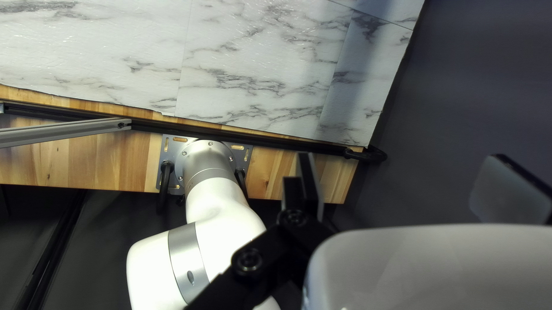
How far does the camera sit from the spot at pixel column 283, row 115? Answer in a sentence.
The depth is 64.7 centimetres.
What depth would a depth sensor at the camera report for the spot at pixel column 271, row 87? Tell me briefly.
Roughly 61.4 centimetres from the viewpoint.
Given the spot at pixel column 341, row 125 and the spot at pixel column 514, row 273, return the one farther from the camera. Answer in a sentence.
It would be the spot at pixel column 341, row 125.
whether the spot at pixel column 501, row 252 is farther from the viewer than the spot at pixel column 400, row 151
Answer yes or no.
No
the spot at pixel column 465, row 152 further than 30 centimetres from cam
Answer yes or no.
Yes
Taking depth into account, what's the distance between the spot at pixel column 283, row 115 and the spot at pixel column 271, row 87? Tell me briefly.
~6.7 centimetres
